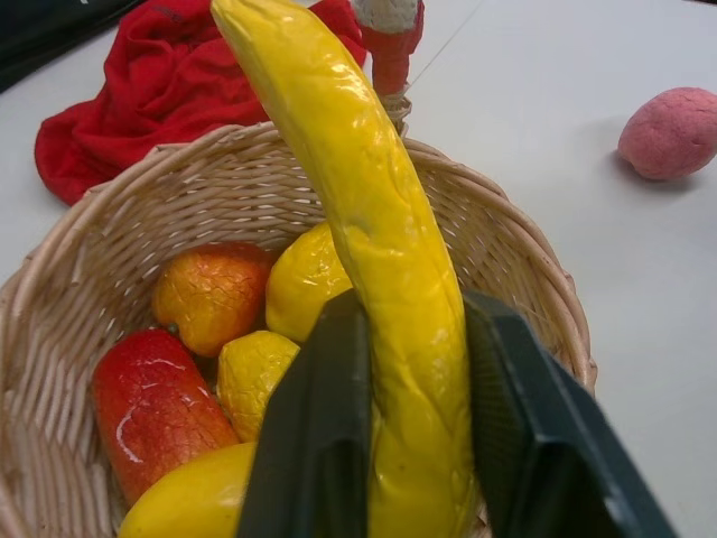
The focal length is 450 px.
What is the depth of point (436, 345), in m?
0.074
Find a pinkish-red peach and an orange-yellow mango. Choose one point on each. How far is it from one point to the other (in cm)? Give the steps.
Pinkish-red peach: pixel (672, 133), depth ≈ 28.2 cm
Orange-yellow mango: pixel (214, 294), depth ≈ 20.8 cm
Difference in the image plane ≈ 28.8 cm
Depth difference = 28.2 - 20.8 = 7.4 cm
Total distance = √(difference in the image plane² + depth difference²) = √(28.8² + 7.4²) = 29.7 cm
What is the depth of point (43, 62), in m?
0.429
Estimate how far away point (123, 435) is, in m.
0.170
